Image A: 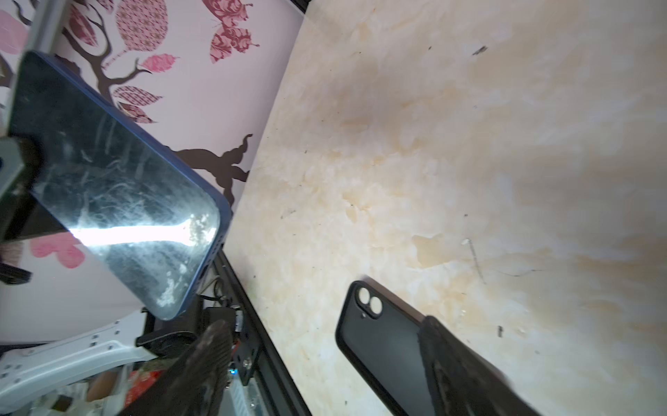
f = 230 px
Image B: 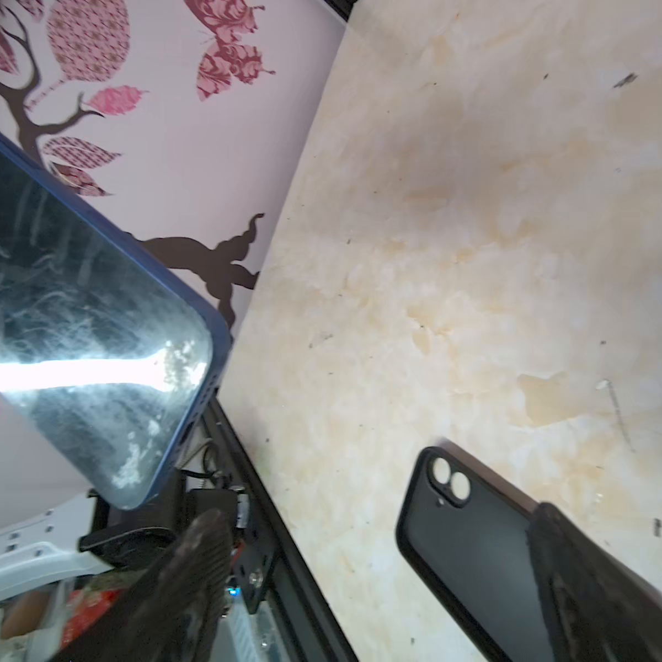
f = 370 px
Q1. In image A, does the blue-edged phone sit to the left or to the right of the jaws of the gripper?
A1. Left

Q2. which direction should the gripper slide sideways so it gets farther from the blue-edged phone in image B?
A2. Right

